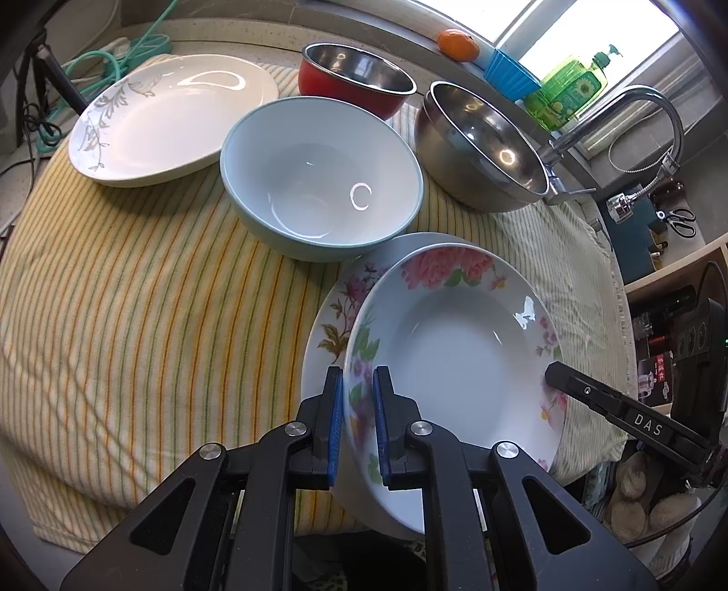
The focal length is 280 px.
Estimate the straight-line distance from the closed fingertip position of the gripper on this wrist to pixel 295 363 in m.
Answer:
0.041

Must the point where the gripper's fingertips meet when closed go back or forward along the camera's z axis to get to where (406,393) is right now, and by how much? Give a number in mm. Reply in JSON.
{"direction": "forward", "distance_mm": 24}

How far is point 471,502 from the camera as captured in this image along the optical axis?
0.048 meters

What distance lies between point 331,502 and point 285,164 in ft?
0.662

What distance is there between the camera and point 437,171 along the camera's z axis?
21.1cm

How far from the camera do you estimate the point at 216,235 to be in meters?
0.154

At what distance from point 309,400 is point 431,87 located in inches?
9.62

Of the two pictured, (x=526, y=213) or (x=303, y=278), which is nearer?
(x=303, y=278)

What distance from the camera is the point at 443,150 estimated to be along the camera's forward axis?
187 mm

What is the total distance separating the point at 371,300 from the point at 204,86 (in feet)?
0.843

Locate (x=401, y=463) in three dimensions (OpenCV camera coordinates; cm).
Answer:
(1.2, 4.5, 6.9)

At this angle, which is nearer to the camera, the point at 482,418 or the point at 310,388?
the point at 310,388

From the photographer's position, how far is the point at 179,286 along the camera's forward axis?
0.137 meters

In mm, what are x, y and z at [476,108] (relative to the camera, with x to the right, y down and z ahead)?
(127, -208, 229)

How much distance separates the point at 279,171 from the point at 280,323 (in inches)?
3.52

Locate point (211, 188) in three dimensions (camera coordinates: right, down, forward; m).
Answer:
(-0.100, -0.077, 0.161)

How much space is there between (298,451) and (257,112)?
6.45 inches

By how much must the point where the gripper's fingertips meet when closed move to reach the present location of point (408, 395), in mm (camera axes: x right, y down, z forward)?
(29, 19, 24)

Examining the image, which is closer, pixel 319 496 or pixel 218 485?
pixel 218 485

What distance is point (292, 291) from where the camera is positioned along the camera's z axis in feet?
0.534

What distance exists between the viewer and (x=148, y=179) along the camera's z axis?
11.8cm

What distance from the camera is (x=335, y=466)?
6.9cm

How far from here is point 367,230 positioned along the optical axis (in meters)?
0.147

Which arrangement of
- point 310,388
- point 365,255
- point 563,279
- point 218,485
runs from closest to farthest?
1. point 218,485
2. point 310,388
3. point 365,255
4. point 563,279

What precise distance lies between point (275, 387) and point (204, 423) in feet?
0.148

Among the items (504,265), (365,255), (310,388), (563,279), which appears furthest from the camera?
(563,279)

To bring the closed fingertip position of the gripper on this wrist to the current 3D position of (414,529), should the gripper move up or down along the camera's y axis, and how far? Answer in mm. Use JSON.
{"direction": "down", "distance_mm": 73}
